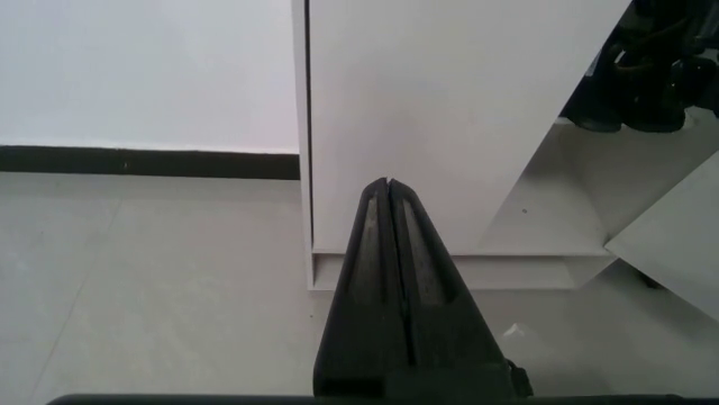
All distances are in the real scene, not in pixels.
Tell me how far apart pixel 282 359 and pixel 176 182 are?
0.453 metres

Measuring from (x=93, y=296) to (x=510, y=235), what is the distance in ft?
2.460

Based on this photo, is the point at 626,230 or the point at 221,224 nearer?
the point at 626,230

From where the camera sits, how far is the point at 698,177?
0.487m

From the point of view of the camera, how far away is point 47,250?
69.4cm

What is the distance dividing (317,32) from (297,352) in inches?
20.28

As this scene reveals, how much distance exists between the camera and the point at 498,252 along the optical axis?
617mm

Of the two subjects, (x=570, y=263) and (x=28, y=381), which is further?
(x=570, y=263)

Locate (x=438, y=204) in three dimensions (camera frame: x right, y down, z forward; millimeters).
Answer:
(114, -4, 500)

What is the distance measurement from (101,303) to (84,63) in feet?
1.378

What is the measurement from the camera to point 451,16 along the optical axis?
0.308m

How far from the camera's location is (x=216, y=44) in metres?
0.611

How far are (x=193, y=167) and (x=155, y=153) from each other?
0.078m

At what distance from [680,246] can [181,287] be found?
2.723ft

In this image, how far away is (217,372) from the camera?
595 millimetres

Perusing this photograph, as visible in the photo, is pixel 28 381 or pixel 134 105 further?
pixel 134 105

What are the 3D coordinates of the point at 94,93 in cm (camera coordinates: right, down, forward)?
(-47.9, -20.8, 67.0)

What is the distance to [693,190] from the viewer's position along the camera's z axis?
1.627 ft

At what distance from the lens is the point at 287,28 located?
59.0 centimetres

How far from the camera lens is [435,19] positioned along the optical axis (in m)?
0.310

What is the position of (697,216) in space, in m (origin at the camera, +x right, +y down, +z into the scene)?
(0.484, 0.014, 0.505)
